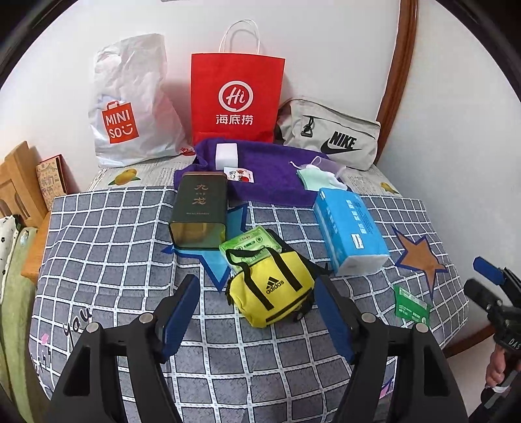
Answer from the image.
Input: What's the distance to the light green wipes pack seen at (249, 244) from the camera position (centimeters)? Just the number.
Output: 27.6
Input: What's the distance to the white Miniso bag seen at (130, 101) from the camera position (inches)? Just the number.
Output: 11.6
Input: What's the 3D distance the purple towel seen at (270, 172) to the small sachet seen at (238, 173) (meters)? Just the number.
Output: 0.081
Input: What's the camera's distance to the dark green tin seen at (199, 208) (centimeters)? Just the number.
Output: 26.6
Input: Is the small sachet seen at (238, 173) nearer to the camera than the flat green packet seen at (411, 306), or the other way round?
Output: flat green packet
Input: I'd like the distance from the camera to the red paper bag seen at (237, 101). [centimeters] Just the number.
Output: 42.8
